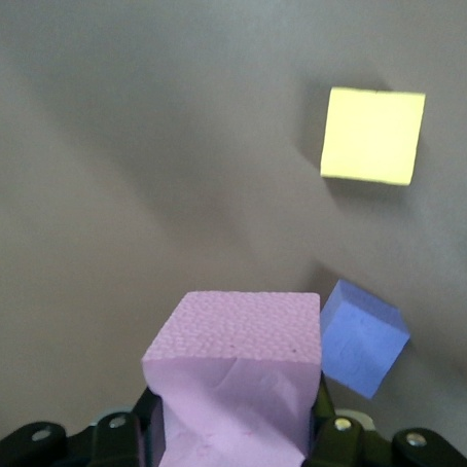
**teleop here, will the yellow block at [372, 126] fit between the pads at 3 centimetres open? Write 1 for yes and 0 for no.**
0

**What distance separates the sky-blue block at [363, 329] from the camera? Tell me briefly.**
Maybe 30.2 centimetres.

